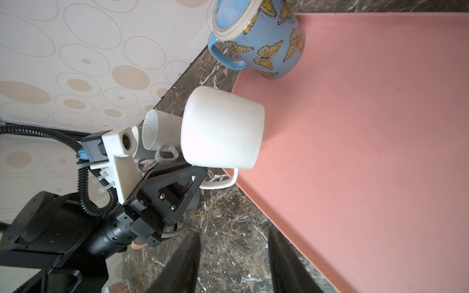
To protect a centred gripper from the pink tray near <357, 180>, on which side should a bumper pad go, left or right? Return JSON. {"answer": "right"}
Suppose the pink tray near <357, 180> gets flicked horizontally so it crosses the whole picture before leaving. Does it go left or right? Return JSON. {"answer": "left"}
